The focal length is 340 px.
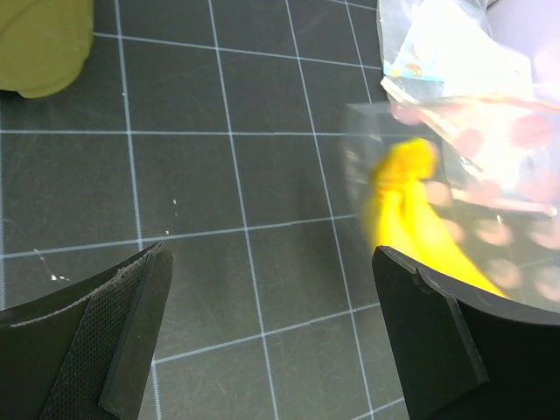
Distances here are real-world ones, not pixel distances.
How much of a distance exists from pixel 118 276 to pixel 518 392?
0.339 feet

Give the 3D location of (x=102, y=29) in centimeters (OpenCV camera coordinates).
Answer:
(-18.2, -18.7, 34.8)

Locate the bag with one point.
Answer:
(503, 184)

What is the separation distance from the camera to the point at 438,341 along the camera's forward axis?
3.57 inches

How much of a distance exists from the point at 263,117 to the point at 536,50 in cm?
59.8

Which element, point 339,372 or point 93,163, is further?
point 339,372

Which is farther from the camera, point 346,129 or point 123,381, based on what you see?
point 346,129

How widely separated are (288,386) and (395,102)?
39.7cm

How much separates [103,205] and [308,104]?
0.869 feet

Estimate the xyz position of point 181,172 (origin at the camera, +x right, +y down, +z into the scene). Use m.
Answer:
(-0.100, -0.039, 0.345)

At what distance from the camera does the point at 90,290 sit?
0.093 m

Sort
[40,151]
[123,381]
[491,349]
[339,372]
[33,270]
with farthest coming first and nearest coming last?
1. [339,372]
2. [40,151]
3. [33,270]
4. [123,381]
5. [491,349]

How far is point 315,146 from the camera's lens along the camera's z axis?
422 mm

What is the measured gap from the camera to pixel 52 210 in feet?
0.956

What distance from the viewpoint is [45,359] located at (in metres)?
0.067

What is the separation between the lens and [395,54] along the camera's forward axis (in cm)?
51.1

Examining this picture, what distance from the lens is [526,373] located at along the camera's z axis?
2.37 inches

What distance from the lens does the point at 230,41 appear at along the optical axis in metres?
0.409
